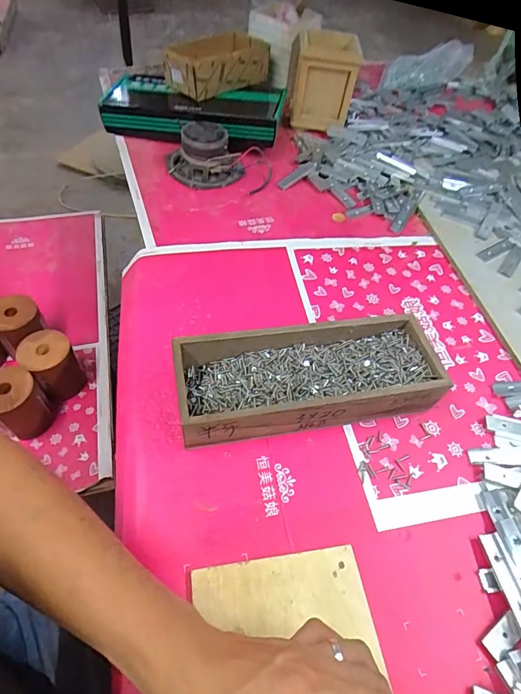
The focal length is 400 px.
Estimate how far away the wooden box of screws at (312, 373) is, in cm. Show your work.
Opposite edges: (177, 394), (439, 357)
Physical size ≈ 29.0 cm
Size in pixels = √((439 - 177)² + (394 - 357)²) = 265 px
Depth = focal length · physical size / size in pixels = 400 · 29.0 / 265 = 43.8 cm
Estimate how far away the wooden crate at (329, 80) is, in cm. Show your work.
Opposite edges: (324, 29), (324, 132)
Physical size ≈ 19.8 cm
Size in pixels = 132 - 29 = 103 px
Depth = focal length · physical size / size in pixels = 400 · 19.8 / 103 = 76.9 cm
